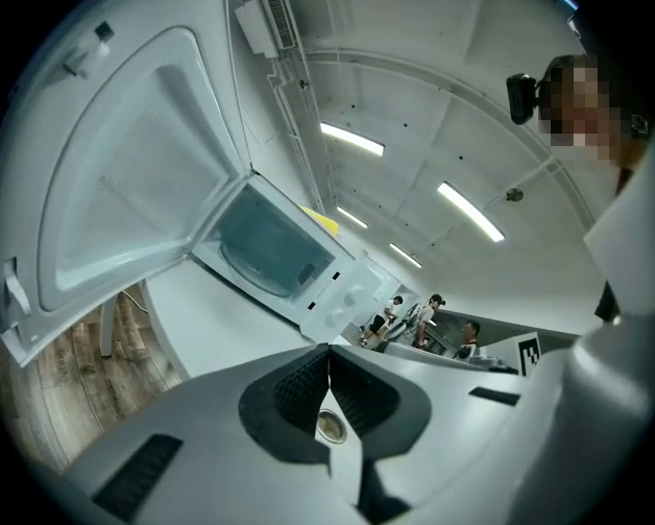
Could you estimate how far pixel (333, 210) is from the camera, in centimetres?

Roughly 568.2 cm

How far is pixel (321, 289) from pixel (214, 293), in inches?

Roughly 9.7 in

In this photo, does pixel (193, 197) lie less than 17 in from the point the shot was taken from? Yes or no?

Yes

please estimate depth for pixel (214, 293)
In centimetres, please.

Roughly 27.4 cm

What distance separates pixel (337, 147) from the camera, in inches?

Roughly 130.6 in

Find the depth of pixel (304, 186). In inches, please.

Roughly 179.4 in

